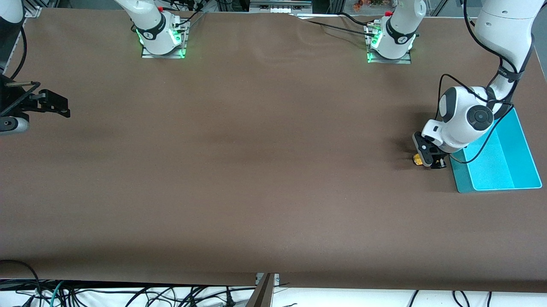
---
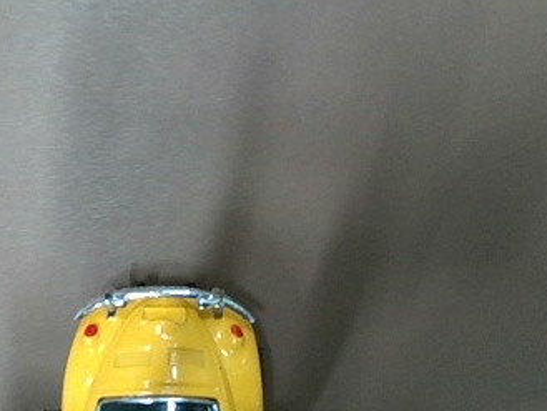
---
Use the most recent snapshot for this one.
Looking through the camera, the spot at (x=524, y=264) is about 16 centimeters away.
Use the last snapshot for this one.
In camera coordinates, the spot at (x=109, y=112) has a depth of 14 centimeters.
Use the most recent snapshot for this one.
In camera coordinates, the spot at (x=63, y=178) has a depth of 14 centimeters.
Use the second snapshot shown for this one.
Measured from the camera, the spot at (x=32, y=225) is 14 centimeters away.
